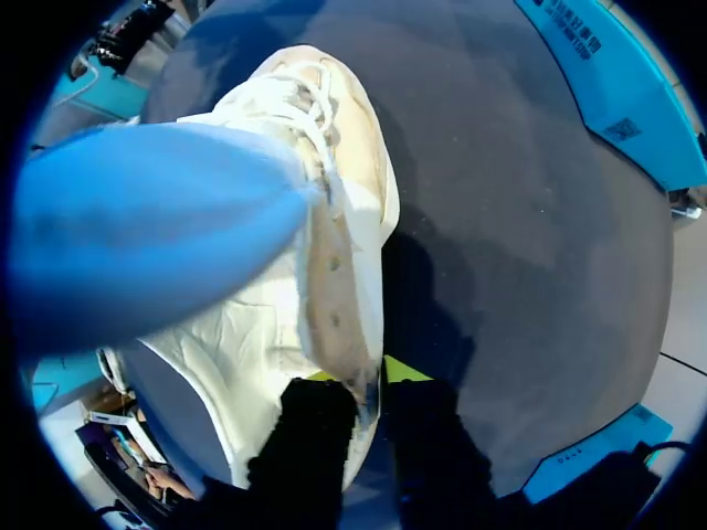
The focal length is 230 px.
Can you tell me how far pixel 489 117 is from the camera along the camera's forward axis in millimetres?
145

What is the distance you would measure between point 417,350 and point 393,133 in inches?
6.44

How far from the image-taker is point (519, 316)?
0.155 metres

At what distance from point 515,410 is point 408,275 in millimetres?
171

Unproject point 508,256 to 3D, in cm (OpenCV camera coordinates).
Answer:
(10.5, -1.1, 15.3)

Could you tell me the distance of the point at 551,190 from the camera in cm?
14.5

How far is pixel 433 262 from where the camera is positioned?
6.19 inches

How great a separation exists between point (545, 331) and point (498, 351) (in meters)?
0.050

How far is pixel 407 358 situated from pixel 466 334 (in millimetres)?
48

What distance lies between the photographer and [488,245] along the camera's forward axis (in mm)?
153

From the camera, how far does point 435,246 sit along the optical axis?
15.6cm

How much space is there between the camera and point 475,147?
0.148 m

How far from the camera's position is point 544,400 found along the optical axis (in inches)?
6.19

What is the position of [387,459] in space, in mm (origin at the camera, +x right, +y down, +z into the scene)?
(17, 183, 171)
